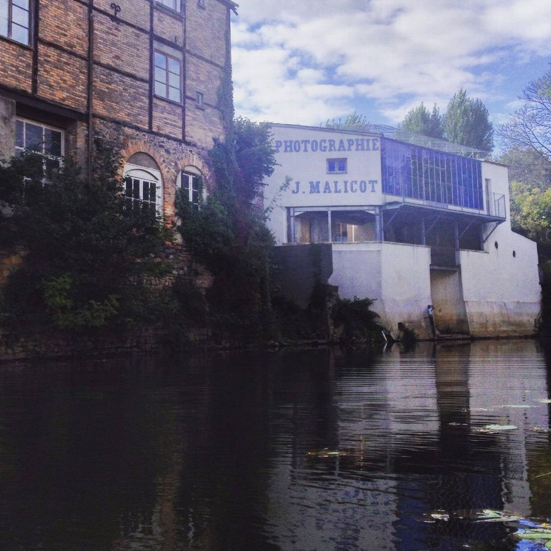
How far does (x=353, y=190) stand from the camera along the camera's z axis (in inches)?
1101

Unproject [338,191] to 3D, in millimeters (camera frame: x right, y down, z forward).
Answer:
(2436, -3254, 27998)

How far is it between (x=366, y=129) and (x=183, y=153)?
11417 mm

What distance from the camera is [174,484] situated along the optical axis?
265cm

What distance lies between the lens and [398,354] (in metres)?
16.3

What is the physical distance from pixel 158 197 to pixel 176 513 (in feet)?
53.2

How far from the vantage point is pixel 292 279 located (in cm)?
2439

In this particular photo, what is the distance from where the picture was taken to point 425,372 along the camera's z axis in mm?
9637

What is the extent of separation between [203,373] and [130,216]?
20.5ft

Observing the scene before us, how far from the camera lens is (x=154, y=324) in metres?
16.0

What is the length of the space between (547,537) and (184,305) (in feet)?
51.8

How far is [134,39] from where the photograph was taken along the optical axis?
1767 cm

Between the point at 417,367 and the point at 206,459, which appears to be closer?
the point at 206,459

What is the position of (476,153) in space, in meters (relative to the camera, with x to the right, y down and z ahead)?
(9.05, -5.50, 33.00)

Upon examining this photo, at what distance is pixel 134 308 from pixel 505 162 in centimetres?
3528

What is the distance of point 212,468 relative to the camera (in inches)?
117

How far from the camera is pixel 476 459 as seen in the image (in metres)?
3.25

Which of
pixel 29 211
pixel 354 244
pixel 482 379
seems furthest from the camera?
pixel 354 244

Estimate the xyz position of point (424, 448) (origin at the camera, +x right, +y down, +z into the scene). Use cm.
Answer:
(73, 85, 353)

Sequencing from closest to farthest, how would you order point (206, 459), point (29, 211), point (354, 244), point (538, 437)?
1. point (206, 459)
2. point (538, 437)
3. point (29, 211)
4. point (354, 244)

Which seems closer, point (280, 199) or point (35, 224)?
point (35, 224)

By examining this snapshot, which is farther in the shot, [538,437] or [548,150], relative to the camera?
[548,150]

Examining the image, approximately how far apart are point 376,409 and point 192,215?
1394 cm
